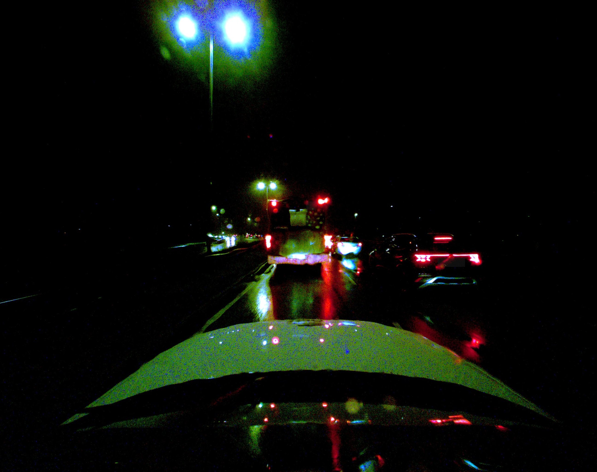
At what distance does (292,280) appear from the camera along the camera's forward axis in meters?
8.02

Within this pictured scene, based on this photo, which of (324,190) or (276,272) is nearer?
(276,272)

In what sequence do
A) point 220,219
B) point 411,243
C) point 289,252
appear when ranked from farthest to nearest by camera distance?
point 220,219 → point 289,252 → point 411,243

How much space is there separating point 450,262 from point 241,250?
38.4 ft

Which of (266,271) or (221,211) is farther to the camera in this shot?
(221,211)

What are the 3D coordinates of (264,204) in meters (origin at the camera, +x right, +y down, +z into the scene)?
(-1.52, -1.19, 8.98)

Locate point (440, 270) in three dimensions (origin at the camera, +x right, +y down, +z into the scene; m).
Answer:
(3.16, 0.82, 5.12)

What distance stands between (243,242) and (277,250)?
1082 cm

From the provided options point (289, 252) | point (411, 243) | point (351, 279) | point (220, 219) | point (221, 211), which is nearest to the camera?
point (411, 243)

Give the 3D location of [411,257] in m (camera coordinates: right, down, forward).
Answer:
(2.62, 0.54, 5.36)

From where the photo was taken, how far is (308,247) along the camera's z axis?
8871 millimetres

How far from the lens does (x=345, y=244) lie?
1540 centimetres

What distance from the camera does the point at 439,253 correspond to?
5.15 meters

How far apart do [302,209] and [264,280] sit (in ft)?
10.2

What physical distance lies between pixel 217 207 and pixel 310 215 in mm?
66184

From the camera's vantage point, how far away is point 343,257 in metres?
15.4

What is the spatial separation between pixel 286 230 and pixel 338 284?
10.2 feet

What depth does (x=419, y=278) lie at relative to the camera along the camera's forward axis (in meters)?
5.10

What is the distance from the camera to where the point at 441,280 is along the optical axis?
499cm

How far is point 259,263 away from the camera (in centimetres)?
1175

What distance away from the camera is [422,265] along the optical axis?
16.8ft

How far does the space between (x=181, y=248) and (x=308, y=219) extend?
88.5 ft
